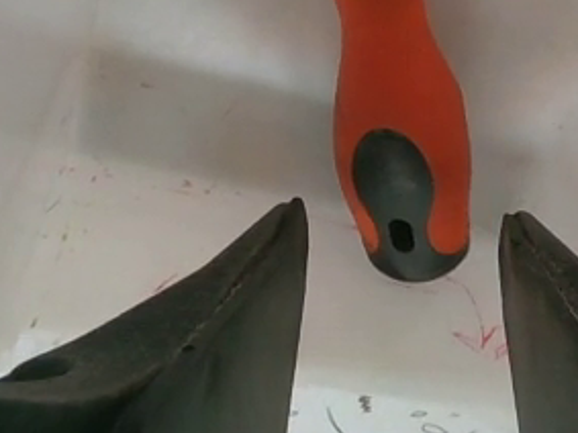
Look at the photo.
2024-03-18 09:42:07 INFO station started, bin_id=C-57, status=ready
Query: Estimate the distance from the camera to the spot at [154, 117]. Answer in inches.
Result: Roughly 6.7 inches from the viewpoint.
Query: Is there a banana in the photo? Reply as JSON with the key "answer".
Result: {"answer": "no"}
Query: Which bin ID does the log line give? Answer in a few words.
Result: Bin C-57
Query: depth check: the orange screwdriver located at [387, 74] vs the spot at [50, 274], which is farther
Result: The spot at [50, 274] is the more distant one.
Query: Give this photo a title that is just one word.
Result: Handle
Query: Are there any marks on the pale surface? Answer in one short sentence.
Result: Yes, the pale surface has small marks on it.
